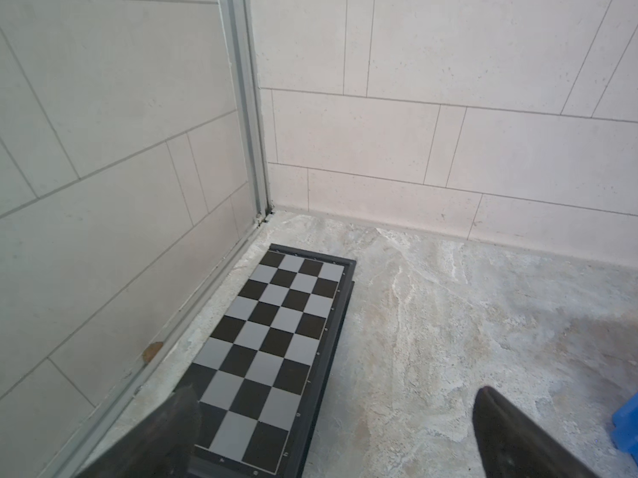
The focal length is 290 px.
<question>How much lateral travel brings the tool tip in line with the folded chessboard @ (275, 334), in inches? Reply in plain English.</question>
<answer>The TCP must translate sideways to align with the folded chessboard @ (275, 334), by 2.5 inches left.</answer>
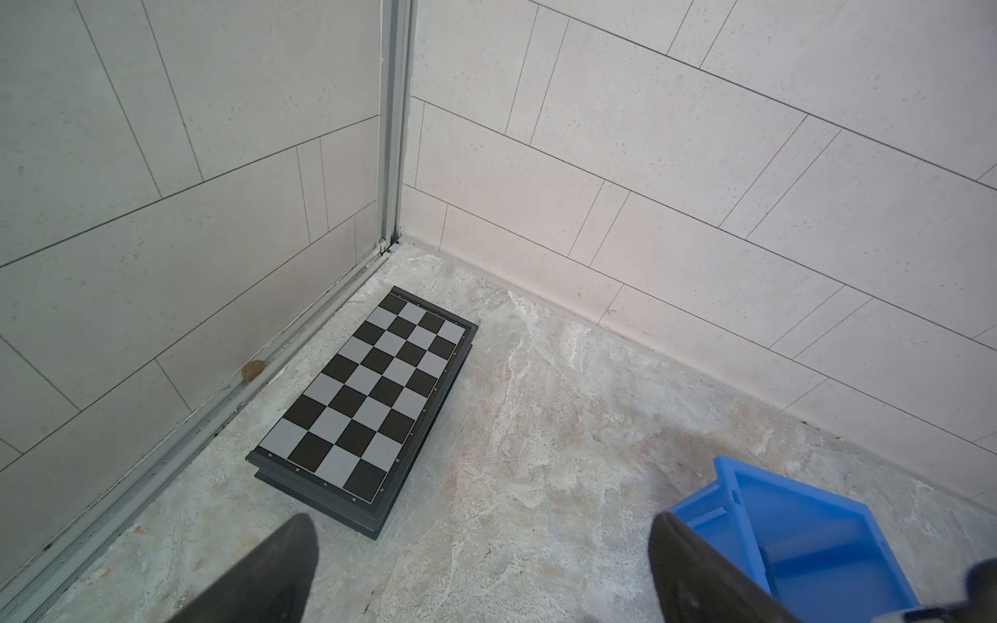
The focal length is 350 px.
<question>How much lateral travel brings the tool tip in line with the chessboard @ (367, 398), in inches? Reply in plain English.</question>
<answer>The TCP must translate sideways to align with the chessboard @ (367, 398), by 4.6 inches left.</answer>
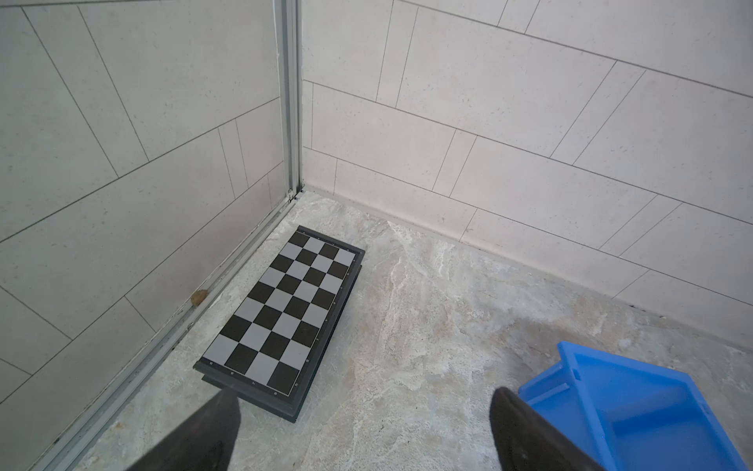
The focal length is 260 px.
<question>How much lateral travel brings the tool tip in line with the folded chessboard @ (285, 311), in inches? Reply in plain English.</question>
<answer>The TCP must translate sideways to align with the folded chessboard @ (285, 311), by 4.3 inches left.</answer>
